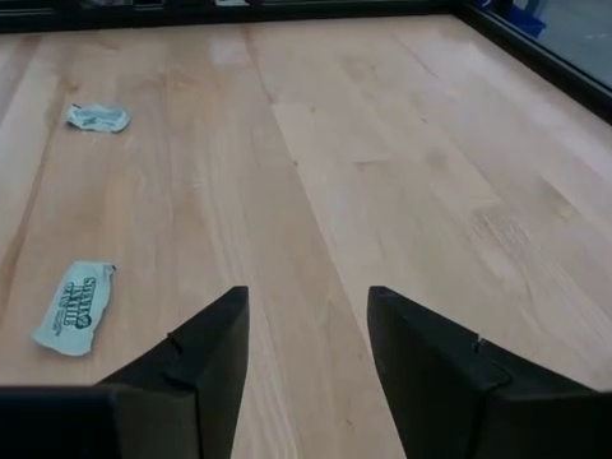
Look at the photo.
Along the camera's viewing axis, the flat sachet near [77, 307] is 21.0 centimeters out.
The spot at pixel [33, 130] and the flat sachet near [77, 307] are 20.0 centimeters apart.
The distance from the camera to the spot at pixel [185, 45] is 46.6 centimeters.
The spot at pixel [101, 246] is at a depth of 24.5 centimeters.
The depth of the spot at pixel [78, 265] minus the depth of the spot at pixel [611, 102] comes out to -17.2 centimeters.
